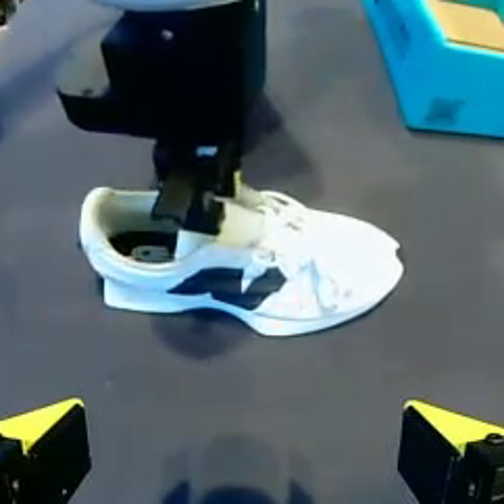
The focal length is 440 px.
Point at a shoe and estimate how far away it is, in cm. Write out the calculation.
Location: (292, 269)
Edge pixels: (228, 314), (250, 197)
Apparent size = sqrt((250 - 228)**2 + (314 - 197)**2) = 119 px
True size ~ 10.7 cm
Depth = focal length * true size / apparent size = 440 * 10.7 / 119 = 39.6 cm
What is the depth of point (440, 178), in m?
0.493
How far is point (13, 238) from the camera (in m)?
0.449
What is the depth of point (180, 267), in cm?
34.6
